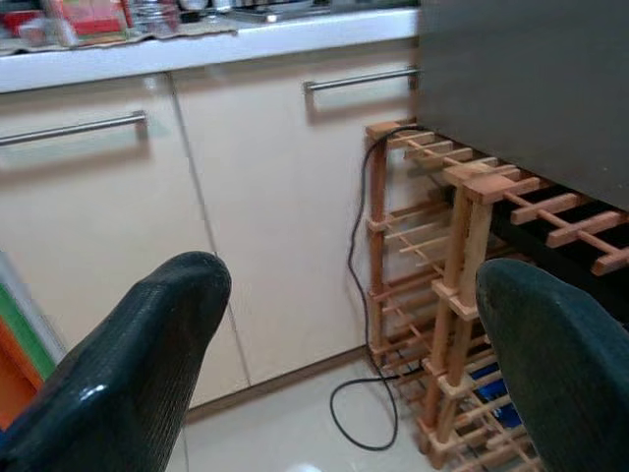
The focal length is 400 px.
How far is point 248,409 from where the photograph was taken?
3.058 ft

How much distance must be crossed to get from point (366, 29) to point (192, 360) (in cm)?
62.7

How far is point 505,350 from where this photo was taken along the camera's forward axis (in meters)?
0.089

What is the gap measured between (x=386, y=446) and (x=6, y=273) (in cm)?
76.8

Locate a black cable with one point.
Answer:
[367,321]

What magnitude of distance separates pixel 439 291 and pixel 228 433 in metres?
0.608

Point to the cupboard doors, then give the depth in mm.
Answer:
[109,225], 607 mm

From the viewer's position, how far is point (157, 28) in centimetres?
53.0

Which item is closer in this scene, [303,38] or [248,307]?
[303,38]

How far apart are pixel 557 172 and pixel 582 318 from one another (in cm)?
42.2

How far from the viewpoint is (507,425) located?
2.269 ft

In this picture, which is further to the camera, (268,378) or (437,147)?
(268,378)

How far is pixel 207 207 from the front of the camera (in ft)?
2.130

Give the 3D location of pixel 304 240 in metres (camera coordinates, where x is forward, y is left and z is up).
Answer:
(0.750, 0.028, -0.006)

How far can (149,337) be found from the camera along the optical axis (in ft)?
0.212

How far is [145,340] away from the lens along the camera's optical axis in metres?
0.064

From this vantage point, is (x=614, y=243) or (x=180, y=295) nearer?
(x=180, y=295)

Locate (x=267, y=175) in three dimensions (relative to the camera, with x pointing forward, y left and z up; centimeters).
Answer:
(66.1, 8.5, 10.1)

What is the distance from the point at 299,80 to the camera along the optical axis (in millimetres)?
607
